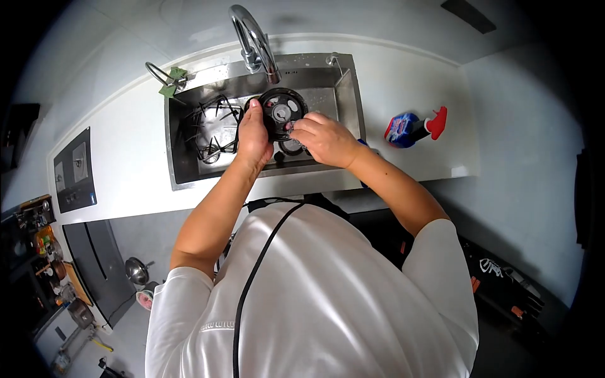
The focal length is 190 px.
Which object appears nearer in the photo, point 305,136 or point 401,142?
point 305,136

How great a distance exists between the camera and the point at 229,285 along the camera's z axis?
0.782 ft

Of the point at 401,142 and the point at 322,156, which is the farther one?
the point at 401,142

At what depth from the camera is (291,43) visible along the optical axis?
21.44 inches

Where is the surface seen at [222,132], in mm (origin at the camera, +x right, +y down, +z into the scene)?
(-326, -300, 806)

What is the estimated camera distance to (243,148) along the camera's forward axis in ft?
1.200

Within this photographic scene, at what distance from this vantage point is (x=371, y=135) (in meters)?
0.633

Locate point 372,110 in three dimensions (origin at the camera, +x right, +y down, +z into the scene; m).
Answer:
(0.283, -0.317, 0.611)

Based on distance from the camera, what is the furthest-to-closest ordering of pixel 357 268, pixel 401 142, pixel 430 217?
1. pixel 401 142
2. pixel 430 217
3. pixel 357 268

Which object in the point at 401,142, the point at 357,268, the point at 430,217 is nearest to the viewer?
the point at 357,268

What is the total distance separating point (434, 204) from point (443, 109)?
283 mm

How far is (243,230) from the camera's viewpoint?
400 mm

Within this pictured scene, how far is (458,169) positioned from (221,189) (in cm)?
101.7

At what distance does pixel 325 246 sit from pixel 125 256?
90.85 inches

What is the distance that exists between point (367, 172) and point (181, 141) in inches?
30.38

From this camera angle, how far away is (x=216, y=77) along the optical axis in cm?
56.1

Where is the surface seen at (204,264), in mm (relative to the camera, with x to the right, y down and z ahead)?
(-164, 120, 310)

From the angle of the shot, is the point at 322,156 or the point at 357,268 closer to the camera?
the point at 357,268

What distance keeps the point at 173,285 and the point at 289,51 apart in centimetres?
75.6

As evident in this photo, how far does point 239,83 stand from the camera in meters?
0.730

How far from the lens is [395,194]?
34.2 cm

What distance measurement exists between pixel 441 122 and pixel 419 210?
281 mm

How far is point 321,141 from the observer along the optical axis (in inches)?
14.05
